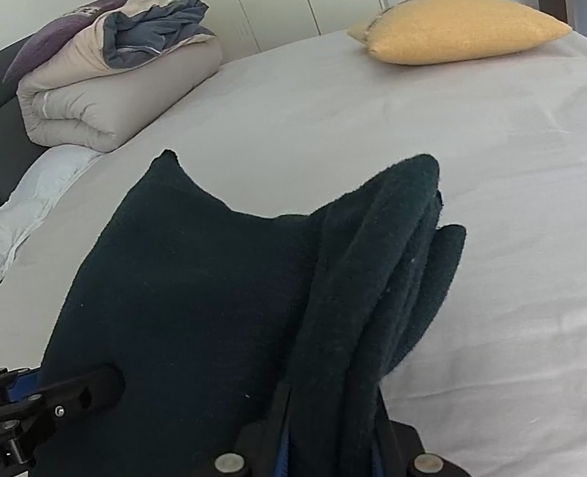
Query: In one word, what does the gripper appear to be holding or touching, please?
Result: Cloth
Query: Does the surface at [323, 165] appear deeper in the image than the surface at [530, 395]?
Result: yes
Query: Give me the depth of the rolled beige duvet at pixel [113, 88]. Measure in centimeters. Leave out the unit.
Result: 101.8
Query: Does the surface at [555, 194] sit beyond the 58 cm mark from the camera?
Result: no
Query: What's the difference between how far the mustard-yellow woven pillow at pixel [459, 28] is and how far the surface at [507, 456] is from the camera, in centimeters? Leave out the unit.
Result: 41.9
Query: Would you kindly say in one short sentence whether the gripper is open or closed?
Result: The gripper appears to be partly open, with dark fabric between its fingers.
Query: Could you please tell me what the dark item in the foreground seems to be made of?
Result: Soft, fuzzy fabric
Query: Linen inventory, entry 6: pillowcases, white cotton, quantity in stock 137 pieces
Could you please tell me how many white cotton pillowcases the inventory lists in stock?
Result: 137 pieces
